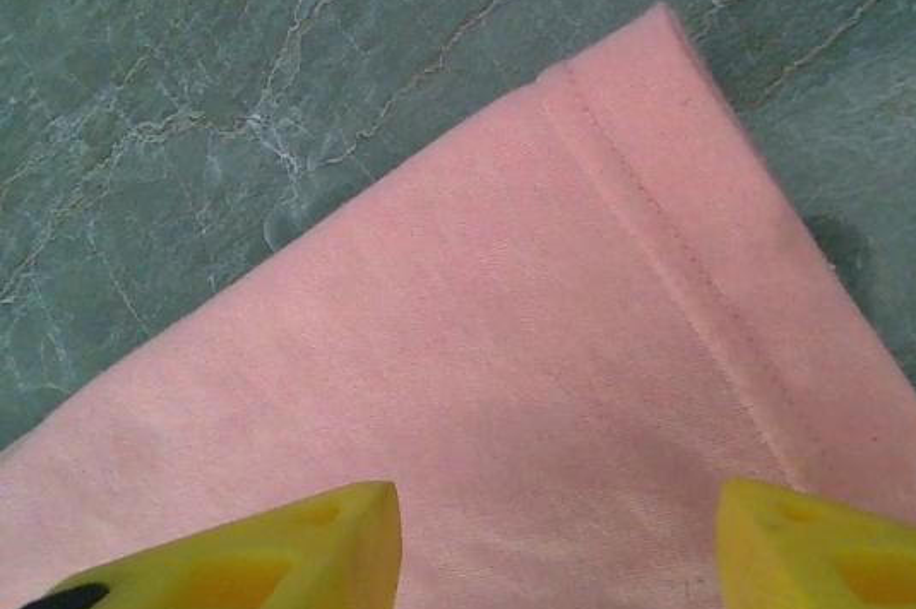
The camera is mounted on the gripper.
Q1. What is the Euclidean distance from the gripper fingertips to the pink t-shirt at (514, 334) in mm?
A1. Approximately 33 millimeters

